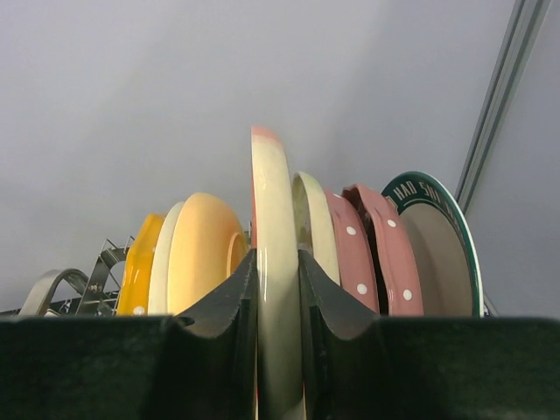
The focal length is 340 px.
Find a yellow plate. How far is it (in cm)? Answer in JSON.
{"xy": [133, 299], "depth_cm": 22.0}
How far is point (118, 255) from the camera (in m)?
0.426
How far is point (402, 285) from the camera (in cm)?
20.8
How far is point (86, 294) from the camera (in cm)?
38.7
